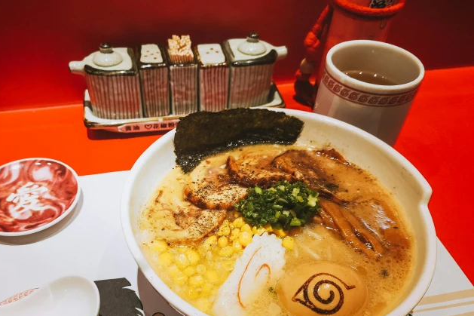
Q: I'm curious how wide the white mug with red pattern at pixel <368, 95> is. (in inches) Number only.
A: 3.0
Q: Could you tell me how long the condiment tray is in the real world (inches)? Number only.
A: 7.6
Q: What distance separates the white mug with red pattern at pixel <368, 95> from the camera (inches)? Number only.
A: 15.3
